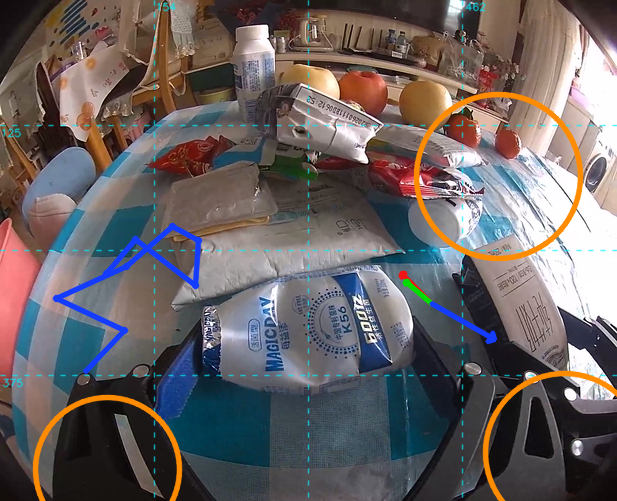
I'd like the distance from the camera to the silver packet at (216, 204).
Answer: The silver packet at (216, 204) sits about 11.8 centimetres away.
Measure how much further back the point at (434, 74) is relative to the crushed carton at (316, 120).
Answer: 81.7 centimetres farther.
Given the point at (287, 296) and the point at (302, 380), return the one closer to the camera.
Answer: The point at (302, 380) is nearer.
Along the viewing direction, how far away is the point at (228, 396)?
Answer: Roughly 9.3 centimetres from the viewpoint.
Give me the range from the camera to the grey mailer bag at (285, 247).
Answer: 12.1 centimetres.
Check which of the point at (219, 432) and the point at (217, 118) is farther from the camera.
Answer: I think the point at (217, 118).
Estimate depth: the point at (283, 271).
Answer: Roughly 11.6 centimetres from the viewpoint.
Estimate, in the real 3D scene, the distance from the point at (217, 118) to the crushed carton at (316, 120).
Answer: 26.4 centimetres
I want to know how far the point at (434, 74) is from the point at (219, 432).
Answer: About 158.2 centimetres, straight-line.
